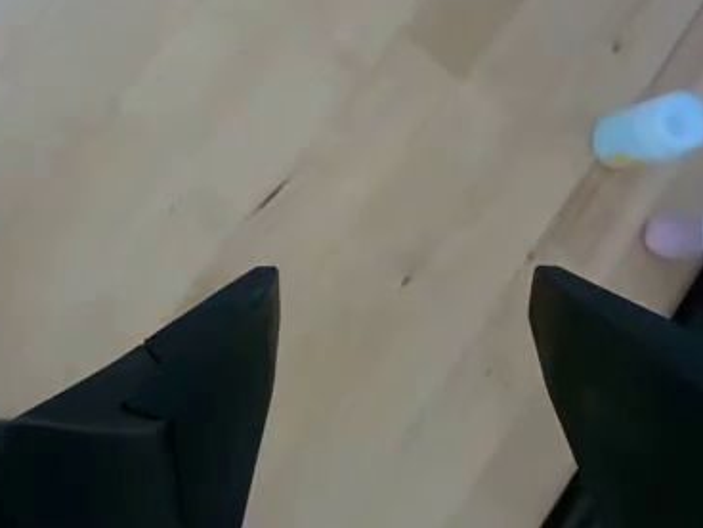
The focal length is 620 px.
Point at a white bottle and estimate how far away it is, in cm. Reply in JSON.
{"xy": [656, 131], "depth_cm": 32.1}
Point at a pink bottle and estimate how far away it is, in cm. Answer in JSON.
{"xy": [681, 236], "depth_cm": 33.9}
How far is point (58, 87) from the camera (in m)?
0.330
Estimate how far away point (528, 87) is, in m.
0.373
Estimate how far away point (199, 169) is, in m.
0.337
